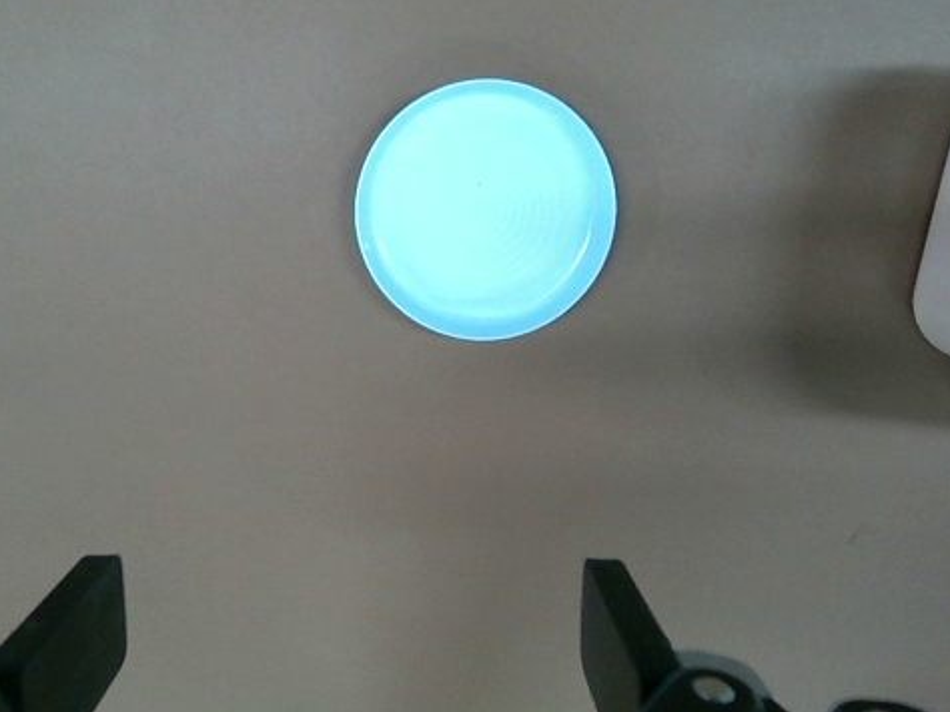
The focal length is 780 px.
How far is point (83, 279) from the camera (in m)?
0.598
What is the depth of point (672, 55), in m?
0.548
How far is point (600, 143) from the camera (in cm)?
56.2
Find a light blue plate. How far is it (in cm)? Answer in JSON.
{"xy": [486, 199], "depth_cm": 56.8}
